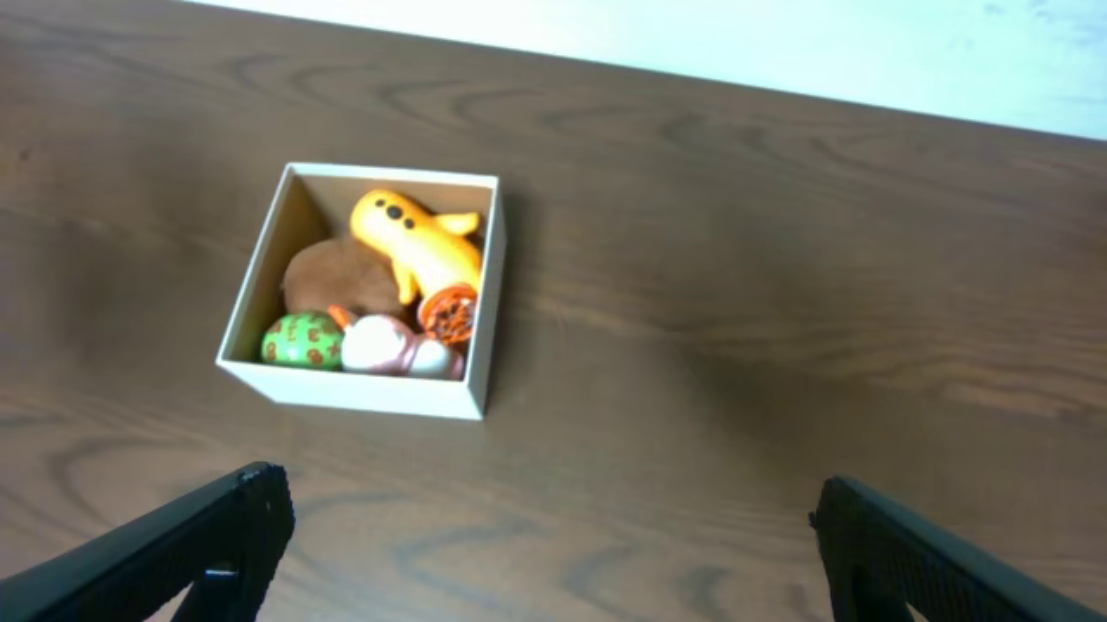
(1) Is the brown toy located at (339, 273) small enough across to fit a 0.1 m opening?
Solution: yes
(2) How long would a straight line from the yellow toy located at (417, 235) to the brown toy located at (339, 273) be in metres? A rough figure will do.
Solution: Straight line: 0.07 m.
